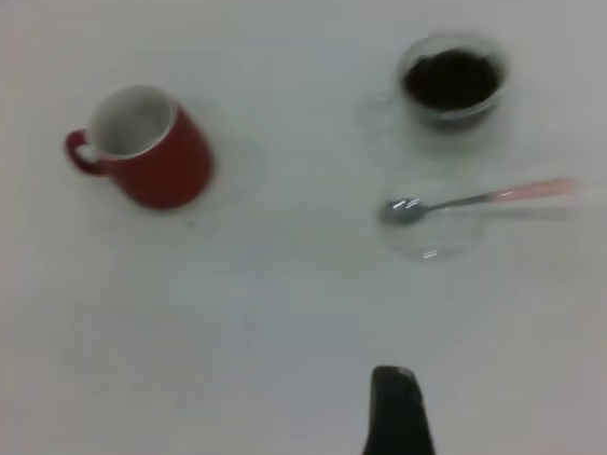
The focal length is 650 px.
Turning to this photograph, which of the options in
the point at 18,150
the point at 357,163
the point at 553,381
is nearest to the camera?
the point at 553,381

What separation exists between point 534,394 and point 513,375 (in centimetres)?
1.8

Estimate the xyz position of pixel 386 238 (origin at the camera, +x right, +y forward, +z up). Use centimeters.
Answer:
(6.8, 54.3, -0.9)

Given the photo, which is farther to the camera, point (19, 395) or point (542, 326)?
point (19, 395)

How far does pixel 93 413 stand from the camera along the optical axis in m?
0.522

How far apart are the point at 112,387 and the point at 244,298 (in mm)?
128

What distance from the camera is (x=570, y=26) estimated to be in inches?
24.05

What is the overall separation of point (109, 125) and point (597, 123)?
0.411 m

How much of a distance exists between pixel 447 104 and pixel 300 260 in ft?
0.566

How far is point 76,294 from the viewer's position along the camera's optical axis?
576 millimetres

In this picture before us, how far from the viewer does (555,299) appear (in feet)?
1.619

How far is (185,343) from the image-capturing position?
0.533 metres

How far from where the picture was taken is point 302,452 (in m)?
0.476

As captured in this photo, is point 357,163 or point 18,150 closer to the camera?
point 357,163

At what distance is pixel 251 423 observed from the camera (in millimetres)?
493

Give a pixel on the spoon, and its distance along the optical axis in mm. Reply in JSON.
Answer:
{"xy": [483, 198], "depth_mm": 543}

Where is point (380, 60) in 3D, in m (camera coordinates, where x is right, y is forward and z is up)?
(0.073, 0.634, 0.160)

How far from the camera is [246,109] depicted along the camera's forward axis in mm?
637
